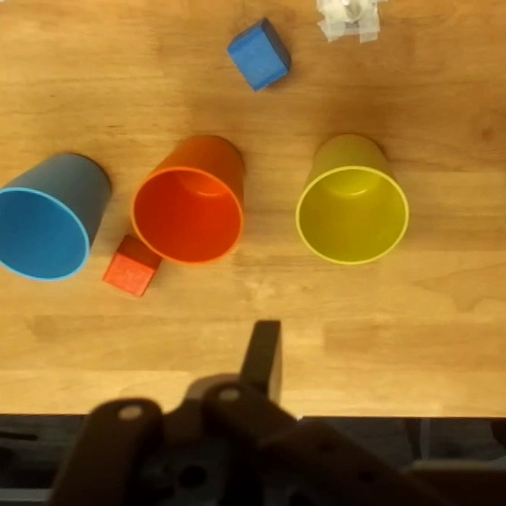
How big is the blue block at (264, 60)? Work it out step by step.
Real span ≈ 3.7 cm
Endpoints: (244, 31), (277, 79)
Span in pixels = sqrt((277 - 244)^2 + (79 - 31)^2) = 58 px
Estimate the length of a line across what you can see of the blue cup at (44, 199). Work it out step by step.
Real span ≈ 9.7 cm
Endpoints: (18, 274), (61, 154)
Span in pixels = sqrt((61 - 18)^2 + (274 - 154)^2) = 127 px
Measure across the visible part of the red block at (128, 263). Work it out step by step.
Real span ≈ 3.7 cm
Endpoints: (113, 255), (153, 276)
Span in pixels = sqrt((153 - 113)^2 + (276 - 255)^2) = 45 px
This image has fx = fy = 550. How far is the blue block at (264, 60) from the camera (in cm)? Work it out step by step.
Distance from the camera = focal length * real span / span in pixels = 550 * 3.7 / 58 = 35.1 cm
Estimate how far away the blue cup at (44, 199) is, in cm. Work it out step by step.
Distance from the camera = focal length * real span / span in pixels = 550 * 9.7 / 127 = 42.0 cm
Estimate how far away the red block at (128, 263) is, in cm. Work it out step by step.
Distance from the camera = focal length * real span / span in pixels = 550 * 3.7 / 45 = 45.2 cm
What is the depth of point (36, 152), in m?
0.447
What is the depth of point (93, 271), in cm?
51.8
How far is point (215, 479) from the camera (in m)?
0.113
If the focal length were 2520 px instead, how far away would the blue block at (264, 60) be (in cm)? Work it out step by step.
Distance from the camera = focal length * real span / span in pixels = 2520 * 3.7 / 58 = 160.8 cm
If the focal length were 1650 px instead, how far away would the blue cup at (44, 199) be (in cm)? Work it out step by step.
Distance from the camera = focal length * real span / span in pixels = 1650 * 9.7 / 127 = 126.0 cm
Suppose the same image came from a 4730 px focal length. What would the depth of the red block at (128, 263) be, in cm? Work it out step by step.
Distance from the camera = focal length * real span / span in pixels = 4730 * 3.7 / 45 = 388.9 cm
